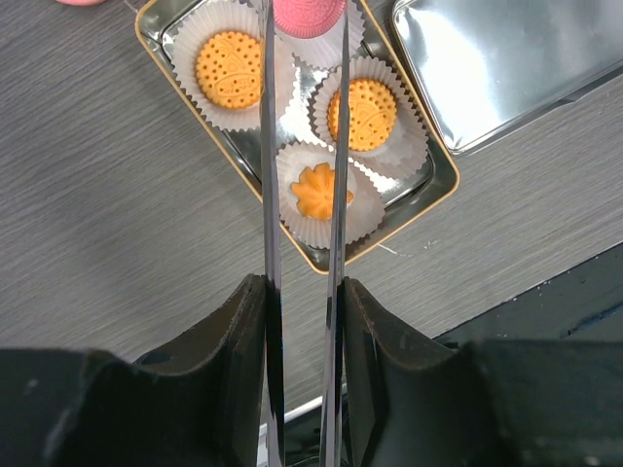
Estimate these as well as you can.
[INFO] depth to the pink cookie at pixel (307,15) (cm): 16.6
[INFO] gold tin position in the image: (433,199)
